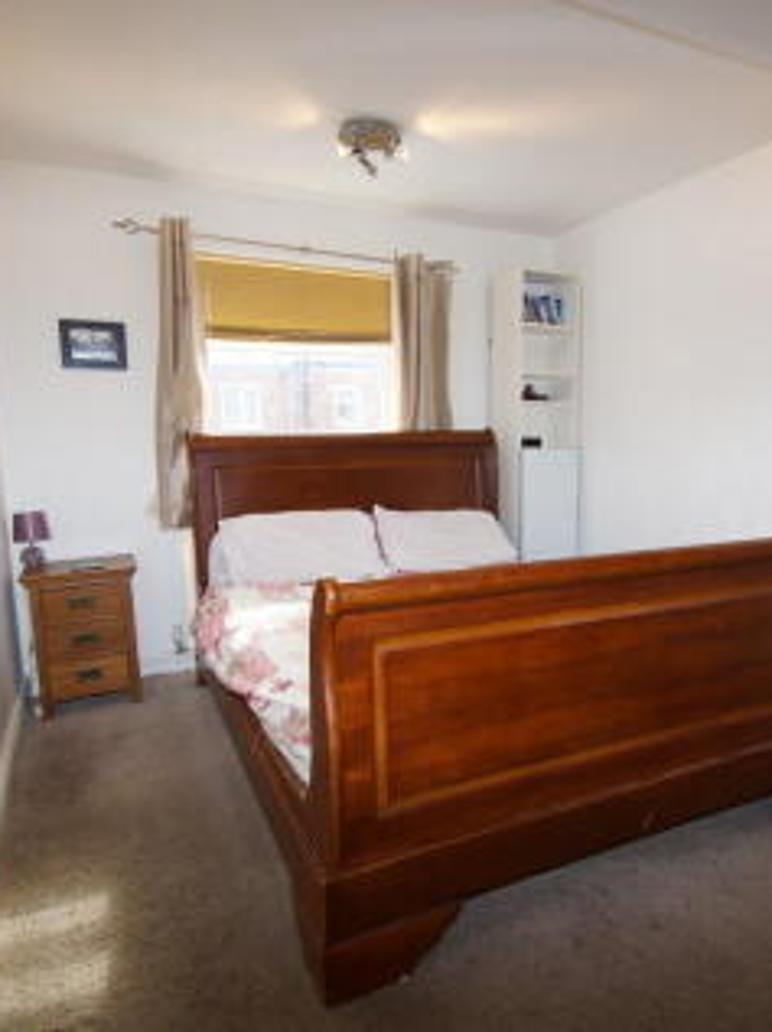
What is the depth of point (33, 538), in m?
2.74
